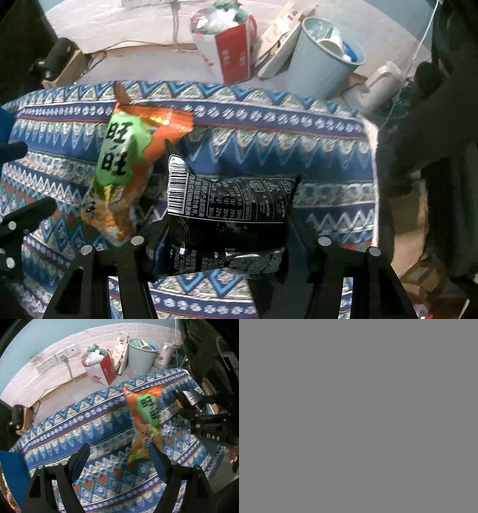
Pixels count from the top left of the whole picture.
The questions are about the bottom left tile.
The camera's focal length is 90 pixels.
- Please verify whether the lens is less than 200 millimeters from the blurred orange bag at x=145, y=423. (yes/no)
= yes
- Now find how far pixel x=169, y=421 is from the blurred orange bag at x=145, y=423. I need it in mm. Digits only.
= 107
- please estimate depth for pixel x=59, y=394
I need it in mm. Digits only.
= 663
- From the camera, how far is pixel x=169, y=421 in mm? Digits only.
= 210
- From where this photo was taken, how far away is pixel x=87, y=431 in mm? Digits only.
= 192
- Taking pixel x=163, y=454 as the reference, how far behind it is pixel x=166, y=413 in depth in mm? Digits only.
= 134
